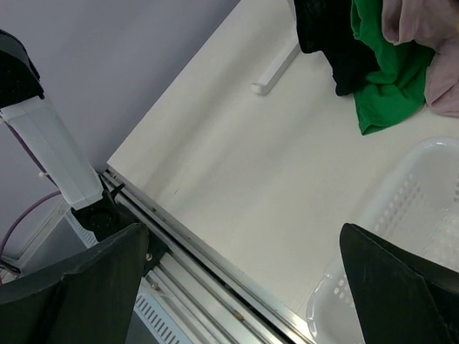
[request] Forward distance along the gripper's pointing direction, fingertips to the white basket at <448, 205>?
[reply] 17.1 cm ahead.
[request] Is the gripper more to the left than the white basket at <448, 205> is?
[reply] yes
